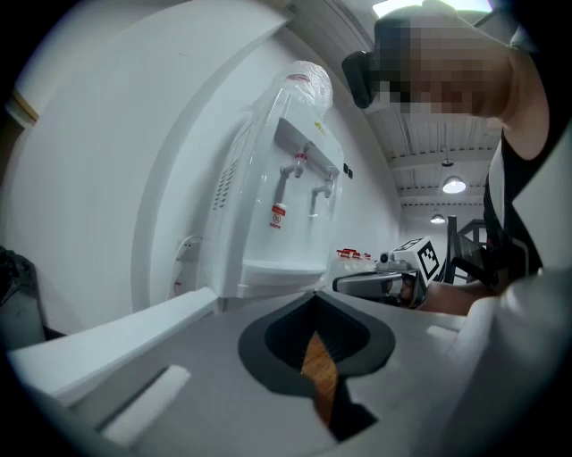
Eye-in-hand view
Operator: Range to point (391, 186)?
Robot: 319 centimeters.
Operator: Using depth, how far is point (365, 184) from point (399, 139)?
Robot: 197 centimeters.
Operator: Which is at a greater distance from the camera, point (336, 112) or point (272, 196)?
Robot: Point (336, 112).
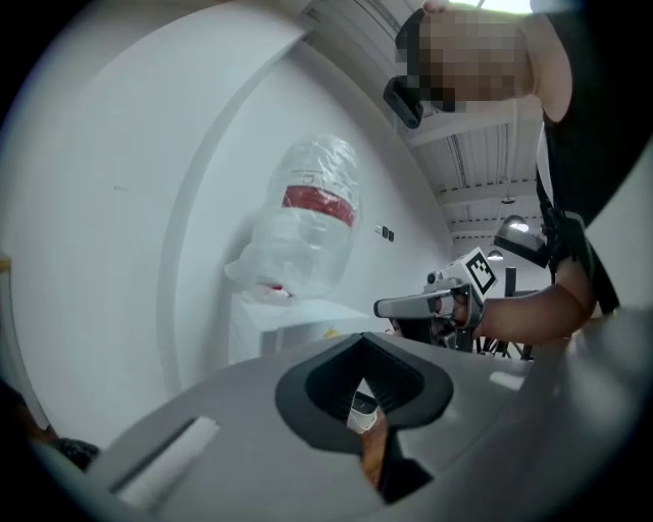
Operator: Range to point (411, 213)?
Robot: 181 centimeters.
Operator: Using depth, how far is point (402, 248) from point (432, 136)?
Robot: 153 centimeters.
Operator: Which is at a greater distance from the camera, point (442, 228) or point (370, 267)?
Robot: Point (442, 228).
